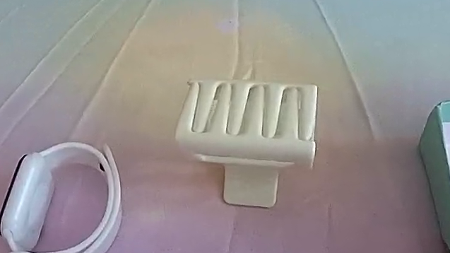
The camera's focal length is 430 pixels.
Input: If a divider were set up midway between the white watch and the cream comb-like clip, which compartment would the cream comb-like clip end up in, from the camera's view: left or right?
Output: right
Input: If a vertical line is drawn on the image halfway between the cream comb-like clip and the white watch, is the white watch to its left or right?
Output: left
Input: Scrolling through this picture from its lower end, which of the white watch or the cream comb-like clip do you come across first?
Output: the white watch
